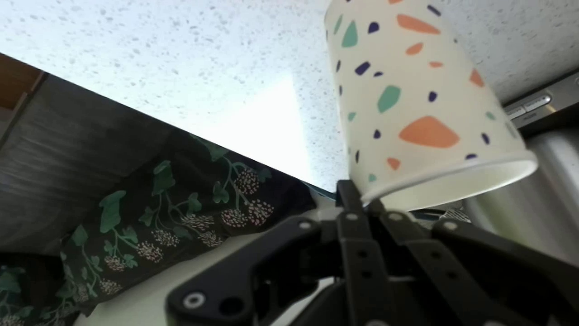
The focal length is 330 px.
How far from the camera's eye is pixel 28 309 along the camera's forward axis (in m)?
1.341

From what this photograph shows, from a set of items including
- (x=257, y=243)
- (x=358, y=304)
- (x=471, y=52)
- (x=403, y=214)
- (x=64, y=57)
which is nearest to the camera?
(x=358, y=304)

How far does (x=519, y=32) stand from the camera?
24.0cm

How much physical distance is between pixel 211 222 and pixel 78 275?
689 millimetres

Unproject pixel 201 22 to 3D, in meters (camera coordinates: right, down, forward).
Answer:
(-0.054, -0.084, 0.198)

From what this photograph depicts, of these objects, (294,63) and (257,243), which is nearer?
(257,243)

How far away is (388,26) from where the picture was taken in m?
0.158

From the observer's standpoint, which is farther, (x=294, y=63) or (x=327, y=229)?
(x=294, y=63)

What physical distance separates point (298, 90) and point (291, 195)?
49.6cm

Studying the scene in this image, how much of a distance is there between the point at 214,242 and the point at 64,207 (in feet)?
1.998

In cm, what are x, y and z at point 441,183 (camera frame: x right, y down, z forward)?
(7.9, 1.0, 17.5)

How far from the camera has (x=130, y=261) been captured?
998 mm

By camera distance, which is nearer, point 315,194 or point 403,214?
point 403,214

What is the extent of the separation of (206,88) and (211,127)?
4.9 cm

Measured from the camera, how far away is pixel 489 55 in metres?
0.255

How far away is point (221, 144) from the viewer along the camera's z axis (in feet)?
1.017

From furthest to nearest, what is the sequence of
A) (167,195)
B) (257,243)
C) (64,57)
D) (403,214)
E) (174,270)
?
1. (174,270)
2. (167,195)
3. (64,57)
4. (403,214)
5. (257,243)

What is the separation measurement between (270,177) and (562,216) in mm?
527

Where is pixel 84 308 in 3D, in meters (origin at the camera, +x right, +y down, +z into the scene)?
(-0.770, 0.536, 1.232)

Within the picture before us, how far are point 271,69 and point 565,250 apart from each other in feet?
0.896

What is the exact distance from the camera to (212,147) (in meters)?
0.771

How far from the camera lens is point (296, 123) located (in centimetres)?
29.6

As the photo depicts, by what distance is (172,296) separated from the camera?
0.085 meters
